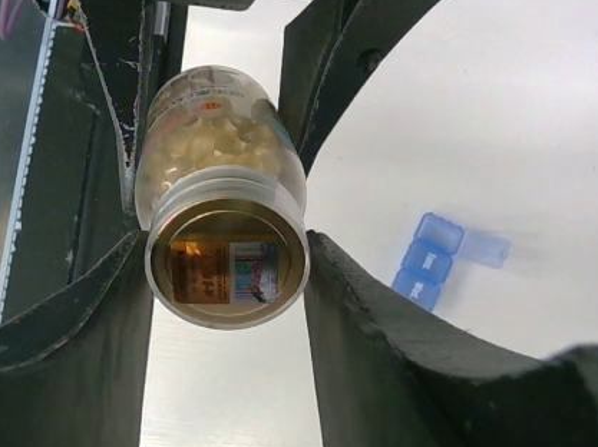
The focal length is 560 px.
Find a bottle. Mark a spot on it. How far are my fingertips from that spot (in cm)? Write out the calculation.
Where the fingertips would meet: pixel (230, 244), depth ≈ 14.9 cm
Bottle: pixel (220, 176), depth ≈ 14.5 cm
Ahead = object depth - fingertip depth = 14.5 - 14.9 = -0.4 cm
Right of the fingertips ≈ -0.2 cm
Down from the fingertips ≈ -1.8 cm
Straight-line distance = √(ahead² + right² + down²) = √((-0.4)² + (-0.2)² + (-1.8)²) = 1.9 cm
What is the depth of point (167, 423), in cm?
49.3
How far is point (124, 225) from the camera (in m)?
0.542
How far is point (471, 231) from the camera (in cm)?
52.3
